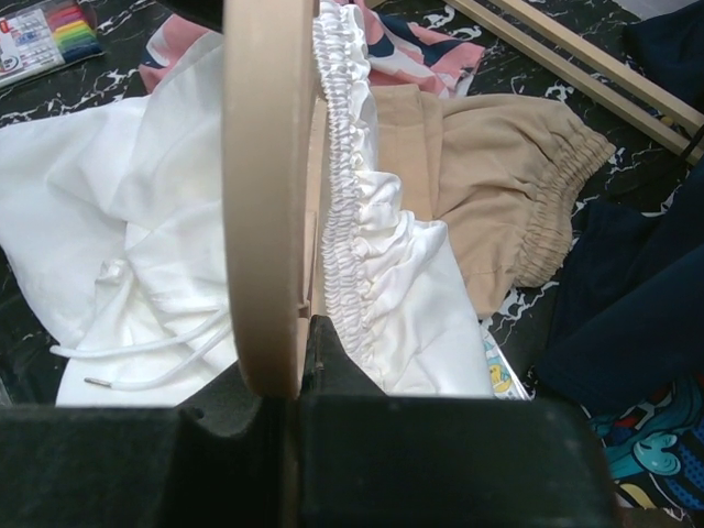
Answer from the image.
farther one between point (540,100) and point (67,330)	Point (540,100)
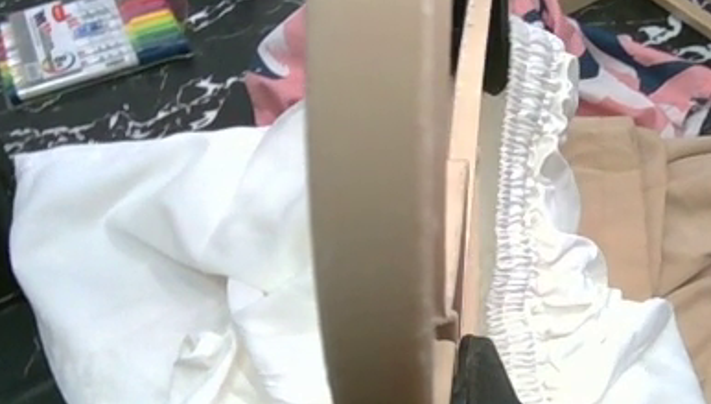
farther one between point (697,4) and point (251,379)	Point (697,4)
